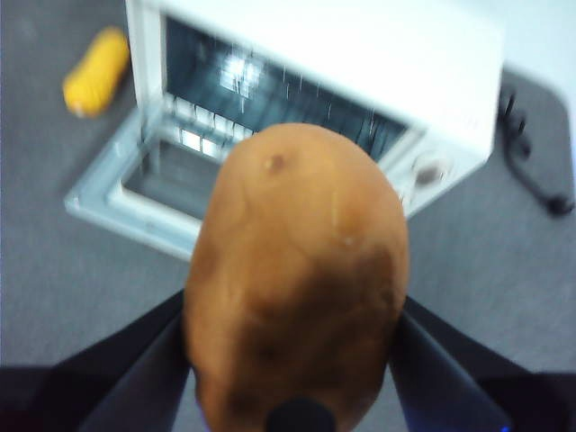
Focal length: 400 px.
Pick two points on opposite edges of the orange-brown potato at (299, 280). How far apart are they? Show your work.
True span ≈ 5.2 cm
Edge pixels: (190, 273), (405, 288)
Apparent span = √((405 - 190)² + (288 - 273)²) = 216 px
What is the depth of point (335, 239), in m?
0.09
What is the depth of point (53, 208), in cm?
44.1
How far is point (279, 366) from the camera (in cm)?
8.6
